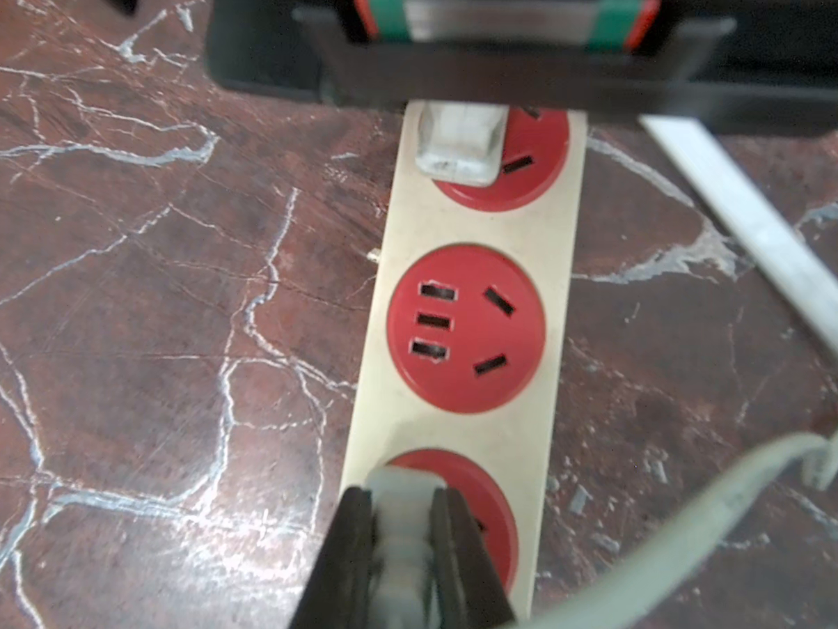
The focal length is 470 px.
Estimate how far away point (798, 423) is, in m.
0.13
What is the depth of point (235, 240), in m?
0.15
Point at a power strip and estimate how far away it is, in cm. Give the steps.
Position in the image: (502, 437)
Edge pixels: (365, 343), (559, 366)
Size in pixels = sqrt((559 - 365)^2 + (366 - 343)^2) = 195 px
True size: about 4.6 cm
Distance from the camera = focal length * true size / size in pixels = 470 * 4.6 / 195 = 11.1 cm
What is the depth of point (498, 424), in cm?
10.7
